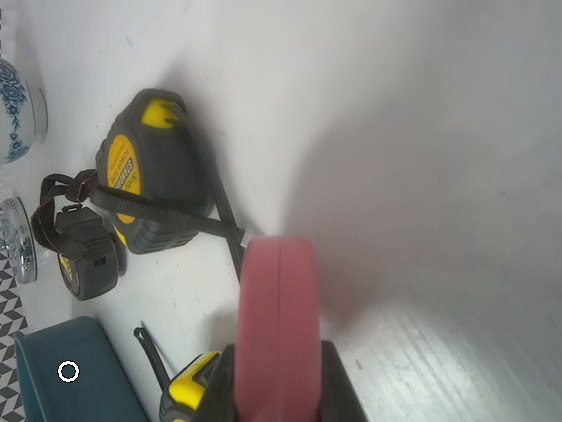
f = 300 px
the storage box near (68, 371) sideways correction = 17.1 cm to the left
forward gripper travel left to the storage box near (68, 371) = 10.2 cm
